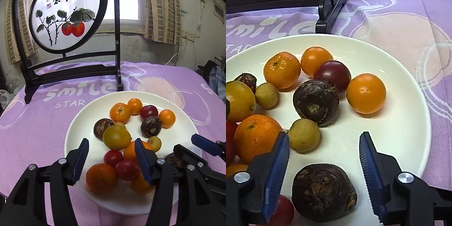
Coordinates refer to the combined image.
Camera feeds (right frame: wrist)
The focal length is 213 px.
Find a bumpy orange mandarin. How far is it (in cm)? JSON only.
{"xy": [282, 70], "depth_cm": 22.7}
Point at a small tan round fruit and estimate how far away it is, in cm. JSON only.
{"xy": [304, 135], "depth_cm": 17.0}
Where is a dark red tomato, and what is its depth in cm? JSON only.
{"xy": [332, 75], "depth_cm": 20.4}
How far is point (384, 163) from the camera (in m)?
0.088
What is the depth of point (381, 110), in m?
0.202
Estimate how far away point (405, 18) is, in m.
0.311
